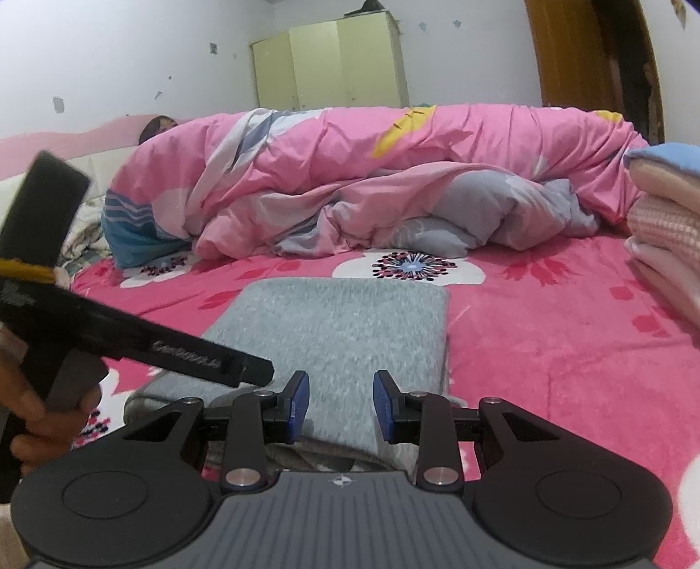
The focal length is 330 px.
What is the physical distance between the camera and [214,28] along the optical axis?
1.73m

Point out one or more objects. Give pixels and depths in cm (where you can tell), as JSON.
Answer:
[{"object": "wooden door", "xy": [586, 45]}, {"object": "pale cupboard", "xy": [332, 65], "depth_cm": 203.7}]

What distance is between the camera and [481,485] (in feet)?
0.17

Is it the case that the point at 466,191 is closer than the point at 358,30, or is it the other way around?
the point at 466,191

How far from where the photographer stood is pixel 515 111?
2.031 feet

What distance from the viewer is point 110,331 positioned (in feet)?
0.37

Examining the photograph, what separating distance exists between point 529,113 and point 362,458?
75.8 centimetres

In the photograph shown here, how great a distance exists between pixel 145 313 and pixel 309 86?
220.0 centimetres

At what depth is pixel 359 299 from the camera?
12.53 inches

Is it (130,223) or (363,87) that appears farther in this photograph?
(363,87)

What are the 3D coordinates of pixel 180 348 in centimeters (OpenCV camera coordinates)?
(-7.5, 2.8, 13.4)

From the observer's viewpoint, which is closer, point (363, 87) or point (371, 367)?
point (371, 367)

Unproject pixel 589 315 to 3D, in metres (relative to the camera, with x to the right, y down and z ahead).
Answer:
(0.289, 0.034, 0.333)

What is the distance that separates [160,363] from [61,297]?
5.4cm

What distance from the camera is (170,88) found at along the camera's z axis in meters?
1.50

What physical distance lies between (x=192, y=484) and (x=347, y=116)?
71.8 cm

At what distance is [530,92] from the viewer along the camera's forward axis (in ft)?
6.59

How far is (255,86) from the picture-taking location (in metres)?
2.25
